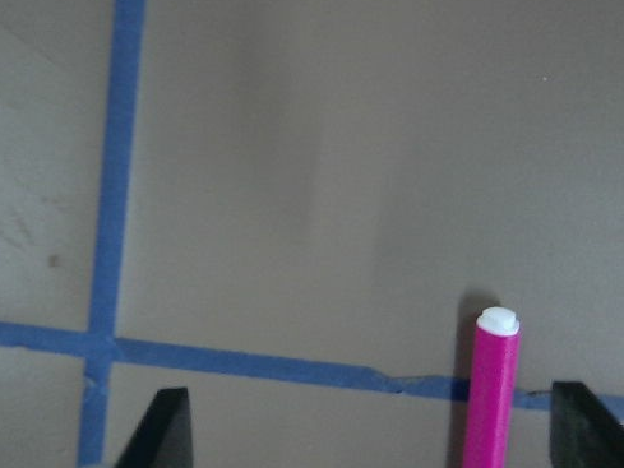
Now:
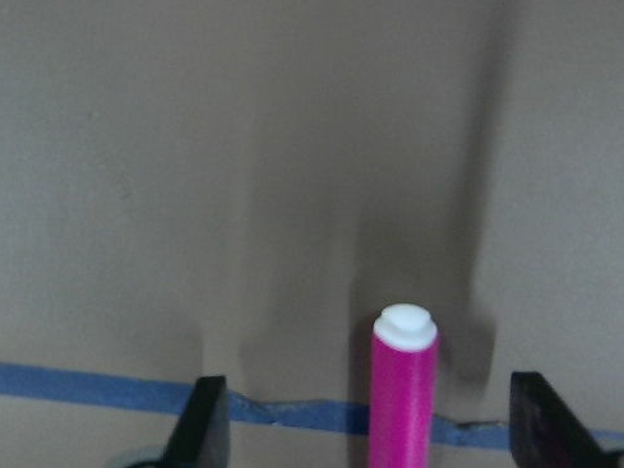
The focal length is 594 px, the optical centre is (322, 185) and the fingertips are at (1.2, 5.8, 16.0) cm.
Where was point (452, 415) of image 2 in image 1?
[524, 385]
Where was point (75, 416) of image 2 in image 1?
[265, 388]
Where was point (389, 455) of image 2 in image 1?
[484, 420]
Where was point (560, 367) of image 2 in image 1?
[597, 351]
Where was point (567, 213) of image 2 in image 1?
[601, 246]
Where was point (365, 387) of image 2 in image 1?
[467, 364]
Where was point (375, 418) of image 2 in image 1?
[474, 389]
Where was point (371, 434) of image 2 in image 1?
[470, 402]
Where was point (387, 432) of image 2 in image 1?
[482, 401]
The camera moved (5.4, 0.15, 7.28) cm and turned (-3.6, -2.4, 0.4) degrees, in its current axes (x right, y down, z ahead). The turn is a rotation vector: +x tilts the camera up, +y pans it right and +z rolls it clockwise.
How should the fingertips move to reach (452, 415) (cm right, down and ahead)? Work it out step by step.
Same point in image 1: (524, 385)
Lens distortion: small
With the camera's turn undone = (524, 385) rotated by (3.6, 2.4, -0.4) degrees = (549, 345)
Shift in x = 549 - 452 = 97 px
Pixels from centre = 549 - 322 = 227 px
Depth = (focal length * move right - pixels from centre * move ahead) / shift = (594 * 5.4 - 227 * 7.28) / 97 = (3207.6 - 1652.56) / 97 = 1555.04 / 97 = 16.0 cm
Right of the camera = (x - centre x) * depth / focal length = (452 - 322) * 16.0 / 594 = 3.5 cm
Down from the camera = (y - centre y) * depth / focal length = (415 - 185) * 16.0 / 594 = 6.2 cm
From the fingertips = (right, down, depth) - fingertips = (3.5, 6.2, 16.0) - (1.2, 5.8, 16.0) = (2.3, 0.4, 0.0) cm
Would the fingertips close on that exact spot? maybe
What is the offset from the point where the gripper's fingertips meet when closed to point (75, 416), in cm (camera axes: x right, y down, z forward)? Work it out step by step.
Same point in image 1: (265, 388)
Lens distortion: small
With the camera's turn undone = (265, 388) rotated by (3.6, 2.4, -0.4) degrees = (292, 347)
Shift in x = 292 - 75 = 217 px
Pixels from centre = 292 - 322 = -30 px
Depth = (focal length * move right - pixels from centre * move ahead) / shift = (594 * 5.4 - (-30) * 7.28) / 217 = (3207.6 - (-218.4)) / 217 = 3426 / 217 = 15.8 cm
Right of the camera = (x - centre x) * depth / focal length = (75 - 322) * 15.8 / 594 = -6.6 cm
Down from the camera = (y - centre y) * depth / focal length = (416 - 185) * 15.8 / 594 = 6.1 cm
From the fingertips = (right, down, depth) - fingertips = (-6.6, 6.1, 15.8) - (1.2, 5.8, 16.0) = (-7.8, 0.3, -0.2) cm
Would the fingertips close on that exact spot? no
